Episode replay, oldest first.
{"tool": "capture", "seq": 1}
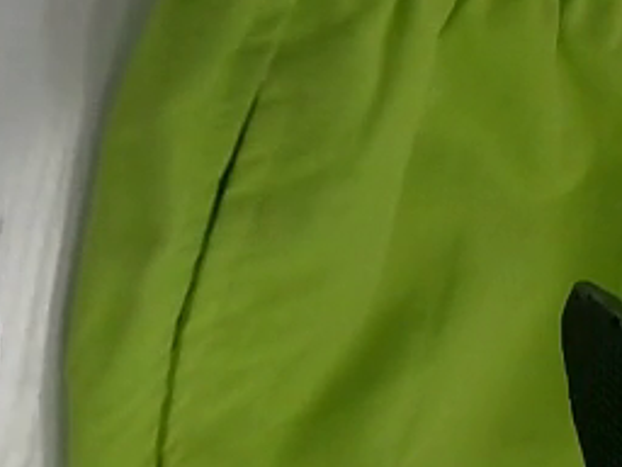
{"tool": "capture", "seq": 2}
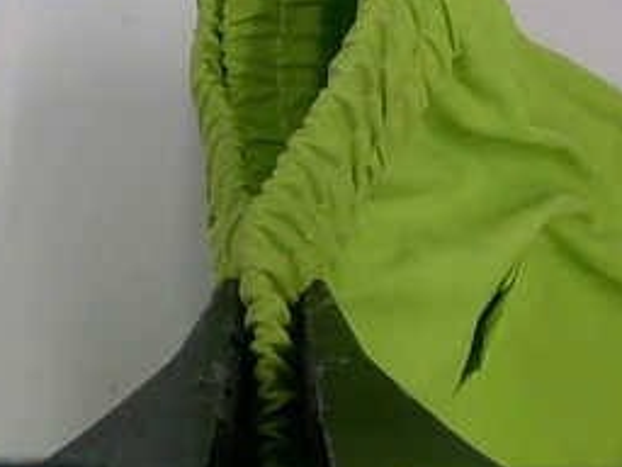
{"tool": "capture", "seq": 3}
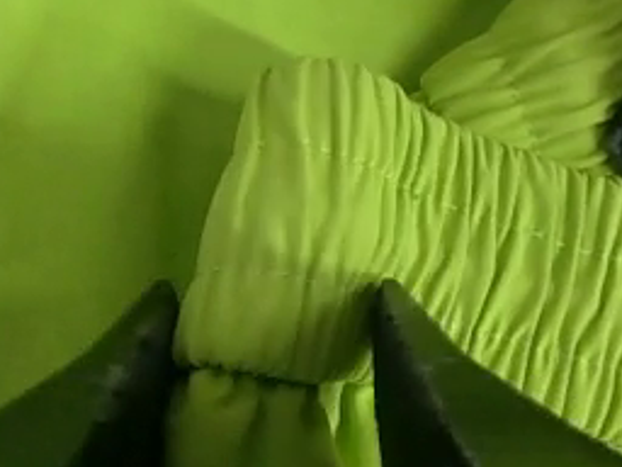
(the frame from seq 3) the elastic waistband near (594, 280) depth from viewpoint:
0.166 m.
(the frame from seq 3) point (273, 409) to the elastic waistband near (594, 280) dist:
0.066 m.
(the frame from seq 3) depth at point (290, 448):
0.127 m.
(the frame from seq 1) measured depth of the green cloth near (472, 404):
0.258 m.
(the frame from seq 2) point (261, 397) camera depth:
0.105 m.
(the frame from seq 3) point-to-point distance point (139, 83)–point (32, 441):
0.080 m.
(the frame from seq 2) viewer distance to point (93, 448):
0.088 m.
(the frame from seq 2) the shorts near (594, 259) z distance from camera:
0.322 m.
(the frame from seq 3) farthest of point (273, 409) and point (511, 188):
Point (511, 188).
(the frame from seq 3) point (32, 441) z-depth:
0.088 m.
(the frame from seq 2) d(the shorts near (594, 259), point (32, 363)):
0.190 m.
